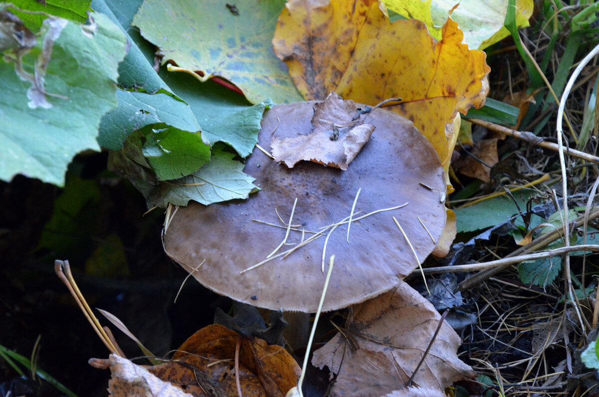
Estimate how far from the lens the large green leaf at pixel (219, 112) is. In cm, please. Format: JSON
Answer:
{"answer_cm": 22.4}
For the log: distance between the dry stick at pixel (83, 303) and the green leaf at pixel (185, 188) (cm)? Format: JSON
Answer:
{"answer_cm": 5.4}
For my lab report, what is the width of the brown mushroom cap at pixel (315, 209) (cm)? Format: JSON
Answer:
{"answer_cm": 9.7}
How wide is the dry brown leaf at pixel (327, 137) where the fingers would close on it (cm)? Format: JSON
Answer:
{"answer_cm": 2.7}
